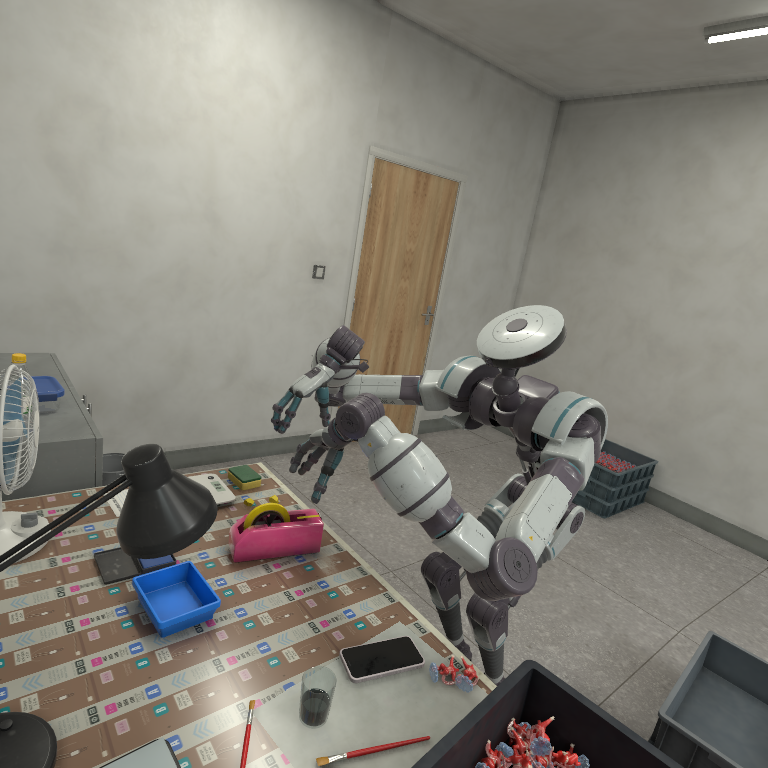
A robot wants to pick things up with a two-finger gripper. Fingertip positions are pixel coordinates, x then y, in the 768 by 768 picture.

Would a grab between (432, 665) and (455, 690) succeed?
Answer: Yes

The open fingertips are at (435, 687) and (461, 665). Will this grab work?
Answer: No

